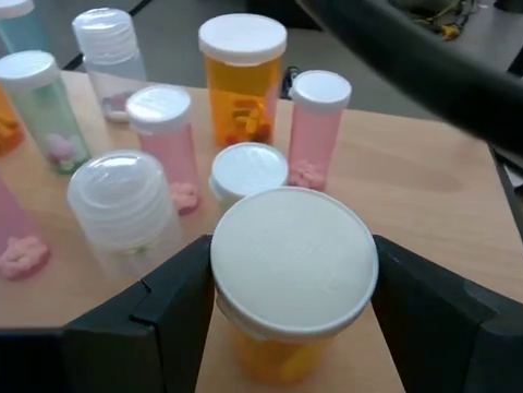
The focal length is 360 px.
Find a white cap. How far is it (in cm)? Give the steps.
Position in the image: (242, 38)
Edges: (199, 39), (286, 39)
Size in the image = 286 − 199 = 87 px
True size ≈ 4.3 cm
Distance = focal length × true size / size in the image = 360 × 4.3 / 87 = 17.8 cm
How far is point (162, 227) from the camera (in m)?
0.126
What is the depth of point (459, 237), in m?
0.186
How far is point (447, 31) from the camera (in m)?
2.451
